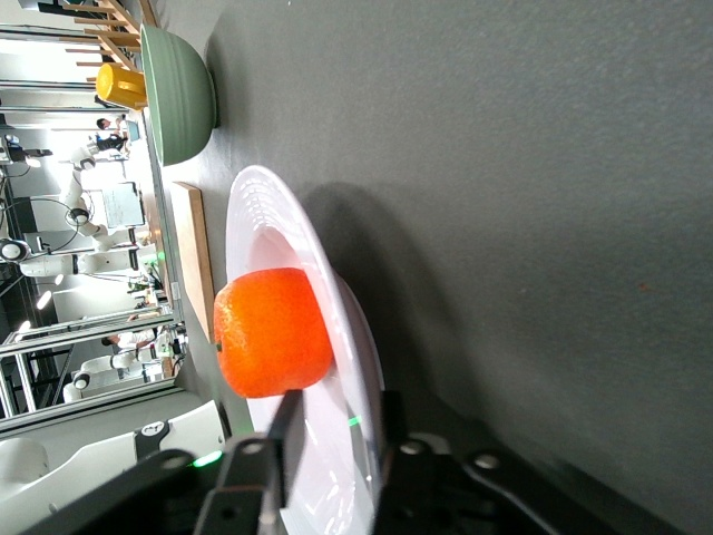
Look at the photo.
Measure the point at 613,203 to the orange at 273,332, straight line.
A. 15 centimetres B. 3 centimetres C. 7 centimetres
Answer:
A
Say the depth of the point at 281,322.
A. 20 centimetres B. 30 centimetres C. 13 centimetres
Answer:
A
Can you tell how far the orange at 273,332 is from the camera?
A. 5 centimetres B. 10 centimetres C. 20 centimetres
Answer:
C
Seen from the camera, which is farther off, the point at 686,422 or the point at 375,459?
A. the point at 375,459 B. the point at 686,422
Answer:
A
